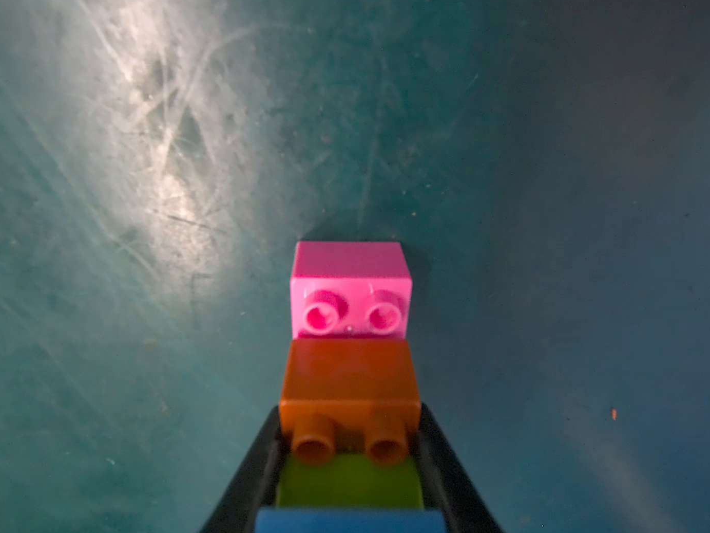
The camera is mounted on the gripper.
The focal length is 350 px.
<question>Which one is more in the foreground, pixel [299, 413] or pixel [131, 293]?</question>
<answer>That's pixel [299, 413].</answer>
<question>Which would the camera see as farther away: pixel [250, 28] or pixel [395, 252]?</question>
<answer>The more distant is pixel [395, 252].</answer>
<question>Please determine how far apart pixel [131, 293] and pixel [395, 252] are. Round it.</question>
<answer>My estimate is 0.08 m.</answer>
